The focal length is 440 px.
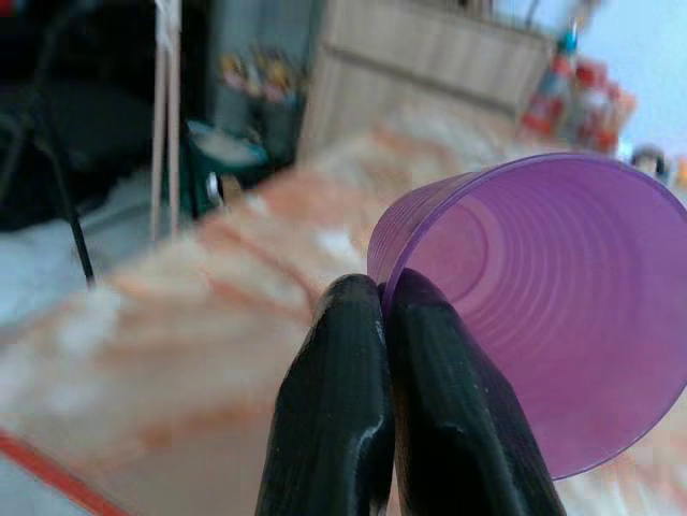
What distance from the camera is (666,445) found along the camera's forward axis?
21.8cm

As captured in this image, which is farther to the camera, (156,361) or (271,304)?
(271,304)

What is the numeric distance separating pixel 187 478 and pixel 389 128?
51.7 cm

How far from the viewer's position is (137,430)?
15.6 cm

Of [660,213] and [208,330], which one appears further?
[208,330]

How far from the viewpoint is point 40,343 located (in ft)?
0.574

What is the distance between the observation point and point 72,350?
176 millimetres

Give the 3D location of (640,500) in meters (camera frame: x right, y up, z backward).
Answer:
(0.126, -0.105, -0.186)

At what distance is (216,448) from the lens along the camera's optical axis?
0.515ft

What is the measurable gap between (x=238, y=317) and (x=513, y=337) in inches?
5.06

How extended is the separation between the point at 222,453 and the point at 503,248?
0.128 metres

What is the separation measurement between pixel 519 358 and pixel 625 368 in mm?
34

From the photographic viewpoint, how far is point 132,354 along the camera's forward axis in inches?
7.16

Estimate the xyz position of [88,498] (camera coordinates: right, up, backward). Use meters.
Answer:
(-0.082, -0.076, -0.137)

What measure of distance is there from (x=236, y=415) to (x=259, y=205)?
17.5cm

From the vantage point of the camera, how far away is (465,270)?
0.571 ft

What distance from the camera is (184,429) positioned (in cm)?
16.0

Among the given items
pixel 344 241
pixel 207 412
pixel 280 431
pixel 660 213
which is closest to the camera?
pixel 280 431

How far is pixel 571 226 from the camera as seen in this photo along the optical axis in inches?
5.35

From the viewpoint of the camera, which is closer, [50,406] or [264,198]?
[50,406]

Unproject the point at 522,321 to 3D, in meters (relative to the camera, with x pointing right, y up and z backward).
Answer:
(0.063, -0.023, -0.157)

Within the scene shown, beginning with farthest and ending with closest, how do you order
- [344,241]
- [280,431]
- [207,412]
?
1. [344,241]
2. [207,412]
3. [280,431]

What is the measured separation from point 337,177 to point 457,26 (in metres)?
0.876
